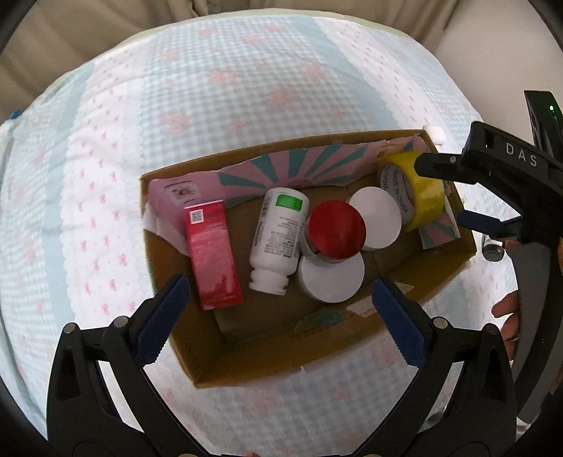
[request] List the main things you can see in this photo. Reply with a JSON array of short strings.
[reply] ["open cardboard box", "red carton", "white bottle", "jar with a red lid", "round white containers", "yellow roll", "patterned tablecloth", "black gripper", "fingers"]
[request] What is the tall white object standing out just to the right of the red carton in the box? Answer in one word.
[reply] Bottle
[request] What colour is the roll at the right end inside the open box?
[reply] The roll is yellow.
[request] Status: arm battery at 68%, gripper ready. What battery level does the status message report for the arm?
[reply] The arm battery is at 68%.
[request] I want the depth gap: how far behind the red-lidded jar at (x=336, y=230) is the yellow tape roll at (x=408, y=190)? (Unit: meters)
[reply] about 0.038m
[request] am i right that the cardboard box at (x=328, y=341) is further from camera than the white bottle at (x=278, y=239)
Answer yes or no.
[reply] no
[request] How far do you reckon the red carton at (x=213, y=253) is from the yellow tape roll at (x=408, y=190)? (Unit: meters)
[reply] about 0.213m
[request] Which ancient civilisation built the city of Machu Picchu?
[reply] Machu Picchu was built by the Inca civilisation.
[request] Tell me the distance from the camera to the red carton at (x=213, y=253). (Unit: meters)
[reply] about 0.187m
